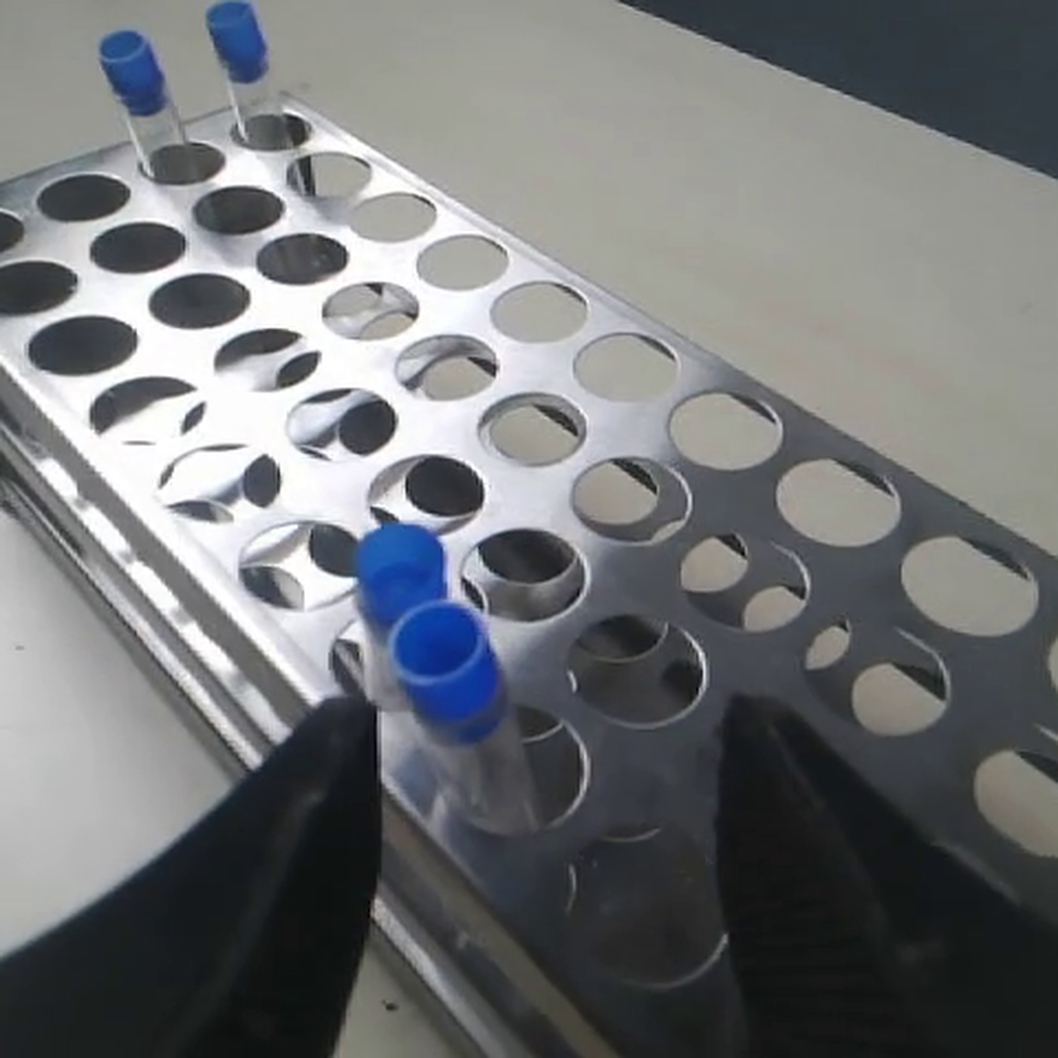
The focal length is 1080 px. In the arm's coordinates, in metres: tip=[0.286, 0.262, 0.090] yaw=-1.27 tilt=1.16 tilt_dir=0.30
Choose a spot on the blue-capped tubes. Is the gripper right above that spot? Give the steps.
Blue-capped tubes: pixel (448, 668)
Spot straight below the gripper: (547, 890)
Gap right in the picture ≈ -0.013 m
Gap up in the picture ≈ 0.012 m
Picture right, in the arm's axes = (cos(yaw), sin(yaw)) = (cos(-1.27), sin(-1.27)) = (0.296, -0.955)
Picture up, in the arm's axes = (-sin(yaw), cos(yaw)) = (0.955, 0.296)
Move = gap right · picture right + gap up · picture up = -0.013 · (0.296, -0.955) + 0.012 · (0.955, 0.296) = (0.008, 0.016) m
New position = tip + move = (0.286, 0.262) + (0.008, 0.016) = (0.294, 0.278) m
Distance to move = √(0.008² + 0.016²) = 0.018 m
Lined up (within 0.02 m)? 0.018 < 0.02, so yes
